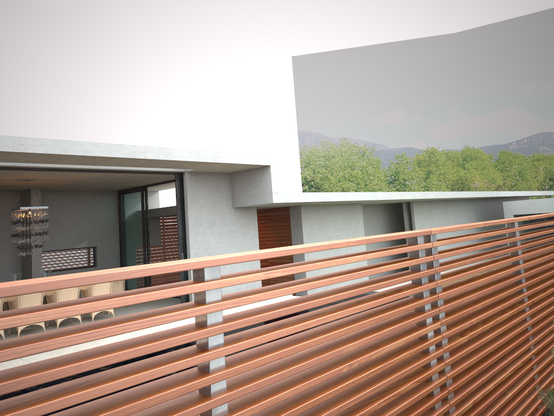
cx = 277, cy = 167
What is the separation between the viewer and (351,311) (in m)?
2.46

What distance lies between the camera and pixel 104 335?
1.52 meters

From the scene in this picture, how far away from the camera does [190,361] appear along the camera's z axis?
1729 millimetres

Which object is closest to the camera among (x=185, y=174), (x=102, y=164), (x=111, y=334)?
(x=111, y=334)

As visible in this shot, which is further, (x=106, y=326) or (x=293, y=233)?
(x=293, y=233)

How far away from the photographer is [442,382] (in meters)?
3.05

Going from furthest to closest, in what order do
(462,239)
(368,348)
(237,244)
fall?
(237,244) > (462,239) > (368,348)

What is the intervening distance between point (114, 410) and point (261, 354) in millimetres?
686

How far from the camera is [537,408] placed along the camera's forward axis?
165 inches

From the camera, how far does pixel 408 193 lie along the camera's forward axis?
1646cm

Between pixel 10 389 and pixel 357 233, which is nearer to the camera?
pixel 10 389

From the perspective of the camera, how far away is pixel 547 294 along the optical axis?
483 centimetres

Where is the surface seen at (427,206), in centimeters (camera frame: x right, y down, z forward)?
(644, 166, 2051)

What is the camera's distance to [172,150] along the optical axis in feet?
31.7

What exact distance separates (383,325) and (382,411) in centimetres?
45

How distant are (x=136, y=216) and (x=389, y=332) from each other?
1304 cm

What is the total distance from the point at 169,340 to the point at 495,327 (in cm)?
318

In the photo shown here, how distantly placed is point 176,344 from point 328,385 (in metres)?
0.99

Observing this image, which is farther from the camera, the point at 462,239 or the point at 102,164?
the point at 102,164

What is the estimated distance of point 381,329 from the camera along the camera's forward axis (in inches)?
106

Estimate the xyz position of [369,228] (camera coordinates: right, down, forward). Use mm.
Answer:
(3810, 2495, 19748)

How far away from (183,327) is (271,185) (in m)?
9.78

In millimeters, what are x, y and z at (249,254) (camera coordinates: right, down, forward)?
(-117, 362, 2001)
